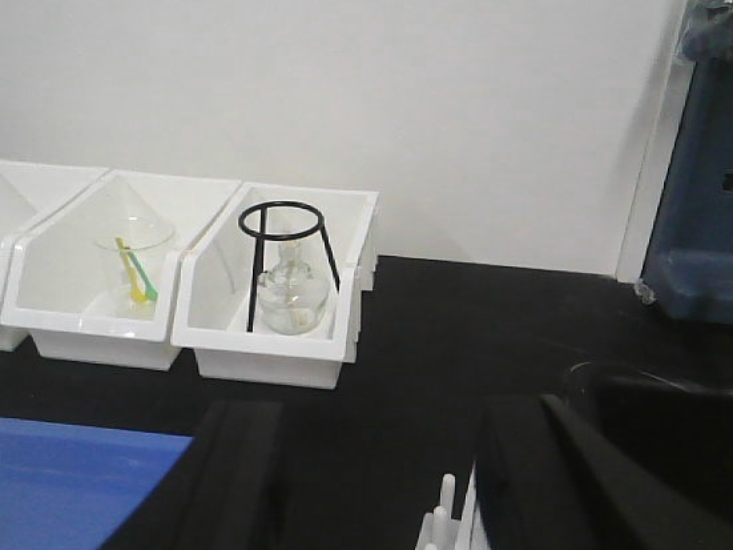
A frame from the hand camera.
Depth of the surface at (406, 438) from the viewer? It's about 55.5cm away.
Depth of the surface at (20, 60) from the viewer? It's about 78.1cm away.
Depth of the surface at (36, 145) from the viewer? It's about 83.5cm away.
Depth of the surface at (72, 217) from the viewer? It's about 67.1cm away.
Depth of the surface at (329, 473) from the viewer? It's about 52.2cm away.
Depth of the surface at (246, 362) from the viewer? It's about 59.6cm away.
